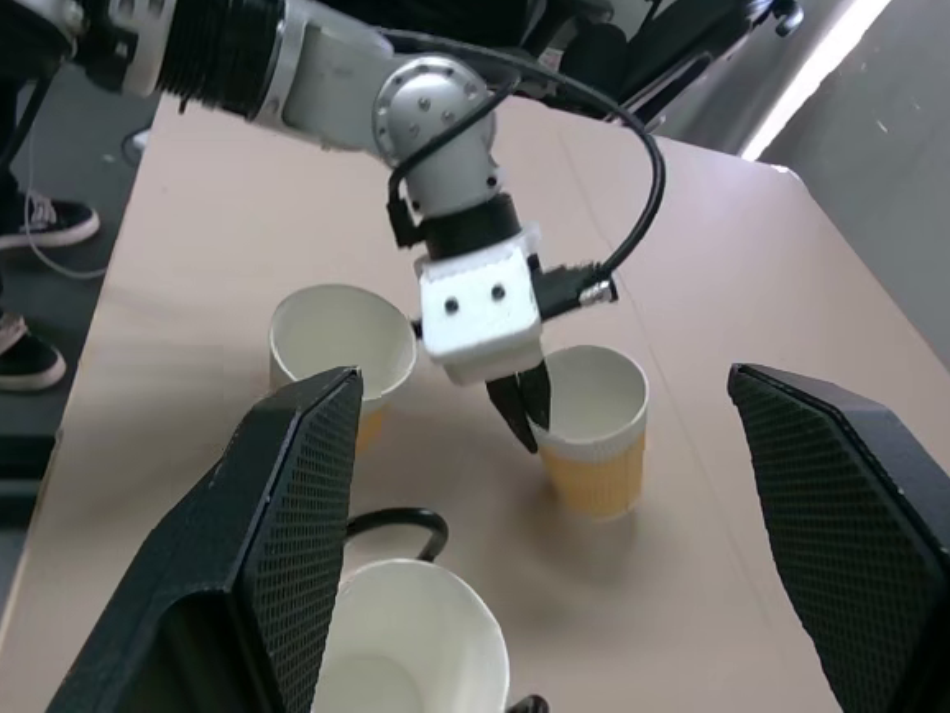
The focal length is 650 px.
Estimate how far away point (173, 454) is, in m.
0.340
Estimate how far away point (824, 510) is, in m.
0.077
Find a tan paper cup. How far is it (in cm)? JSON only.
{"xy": [590, 446], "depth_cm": 34.3}
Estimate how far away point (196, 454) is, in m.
0.344
